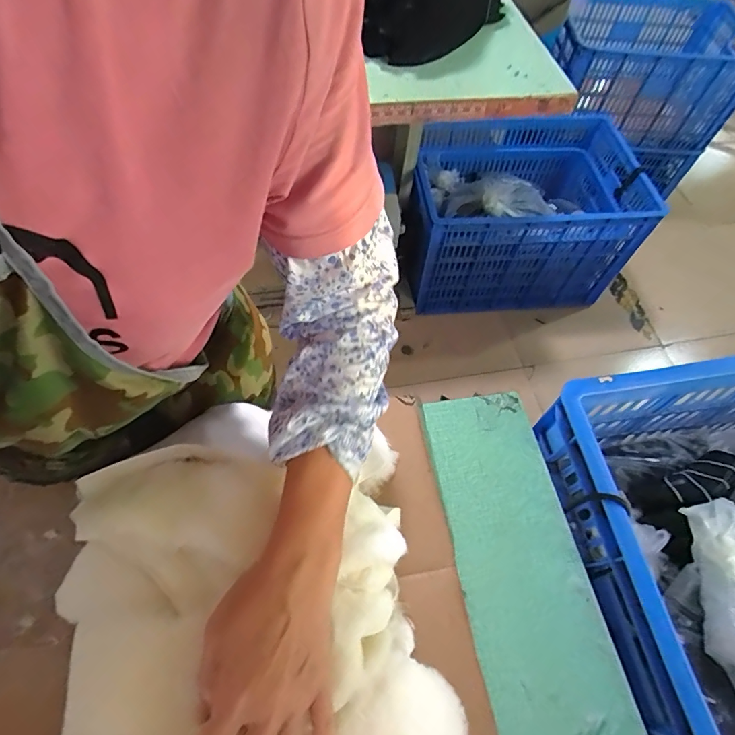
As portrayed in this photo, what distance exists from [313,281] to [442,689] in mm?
315

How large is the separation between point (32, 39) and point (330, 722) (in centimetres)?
36.2

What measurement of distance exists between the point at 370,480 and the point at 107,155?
35.0cm

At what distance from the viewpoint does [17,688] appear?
1.162ft

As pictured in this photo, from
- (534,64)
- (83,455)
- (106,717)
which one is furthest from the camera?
(534,64)

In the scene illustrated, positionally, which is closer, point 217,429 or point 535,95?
point 217,429

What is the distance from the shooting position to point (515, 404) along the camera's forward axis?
0.520 metres

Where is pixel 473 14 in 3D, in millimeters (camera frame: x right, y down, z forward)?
(217, -722, 901)

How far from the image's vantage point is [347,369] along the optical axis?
1.035 feet

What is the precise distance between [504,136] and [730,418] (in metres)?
1.166

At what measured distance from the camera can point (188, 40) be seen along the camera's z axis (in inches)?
6.25

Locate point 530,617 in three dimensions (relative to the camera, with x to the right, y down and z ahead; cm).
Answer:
(15.3, 23.4, 41.2)

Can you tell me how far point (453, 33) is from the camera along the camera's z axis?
931mm

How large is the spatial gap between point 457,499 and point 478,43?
927mm

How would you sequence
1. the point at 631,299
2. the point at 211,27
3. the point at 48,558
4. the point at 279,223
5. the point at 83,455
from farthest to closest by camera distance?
the point at 631,299, the point at 48,558, the point at 83,455, the point at 279,223, the point at 211,27

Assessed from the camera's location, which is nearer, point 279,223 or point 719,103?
point 279,223

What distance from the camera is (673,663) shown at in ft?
1.130

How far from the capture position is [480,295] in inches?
57.02

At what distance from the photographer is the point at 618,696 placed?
38.5 centimetres

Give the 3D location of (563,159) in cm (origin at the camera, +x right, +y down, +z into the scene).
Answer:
(64.9, -68.6, 145.4)

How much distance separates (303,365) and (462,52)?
0.907 metres

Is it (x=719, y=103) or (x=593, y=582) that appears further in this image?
(x=719, y=103)

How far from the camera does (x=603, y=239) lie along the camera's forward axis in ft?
4.233
